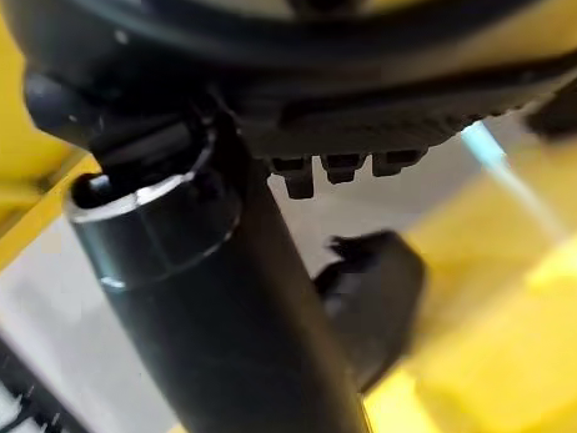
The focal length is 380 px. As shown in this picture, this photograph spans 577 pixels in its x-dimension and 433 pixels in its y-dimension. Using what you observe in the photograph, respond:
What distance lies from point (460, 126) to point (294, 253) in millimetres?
39

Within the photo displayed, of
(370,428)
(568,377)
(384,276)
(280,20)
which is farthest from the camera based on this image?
(384,276)

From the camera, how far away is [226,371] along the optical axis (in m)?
0.060

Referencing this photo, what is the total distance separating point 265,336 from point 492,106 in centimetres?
5.3

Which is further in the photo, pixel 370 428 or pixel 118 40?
pixel 370 428

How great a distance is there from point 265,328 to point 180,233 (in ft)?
0.067

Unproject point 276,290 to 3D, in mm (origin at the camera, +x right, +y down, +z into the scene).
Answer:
(-2, 12, 62)

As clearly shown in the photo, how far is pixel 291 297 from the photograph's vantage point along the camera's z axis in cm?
6.4

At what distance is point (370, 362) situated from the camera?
7.84 inches

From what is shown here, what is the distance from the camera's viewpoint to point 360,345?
193 millimetres

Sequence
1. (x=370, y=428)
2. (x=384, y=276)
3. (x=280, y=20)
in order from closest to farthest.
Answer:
(x=280, y=20), (x=370, y=428), (x=384, y=276)

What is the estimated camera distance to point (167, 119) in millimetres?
57

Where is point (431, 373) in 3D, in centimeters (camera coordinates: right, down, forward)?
(6.8, 7.5, 17.3)

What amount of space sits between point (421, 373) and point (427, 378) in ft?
0.038

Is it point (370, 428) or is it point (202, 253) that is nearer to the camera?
point (202, 253)

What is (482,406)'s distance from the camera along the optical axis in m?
0.137

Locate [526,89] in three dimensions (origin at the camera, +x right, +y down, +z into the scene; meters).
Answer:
(0.037, -0.019, 0.059)

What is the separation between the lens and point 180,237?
0.055 metres

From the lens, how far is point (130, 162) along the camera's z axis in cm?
5.8

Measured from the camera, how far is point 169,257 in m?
0.055

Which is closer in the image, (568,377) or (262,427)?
(262,427)

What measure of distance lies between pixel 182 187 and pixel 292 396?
4.1 cm
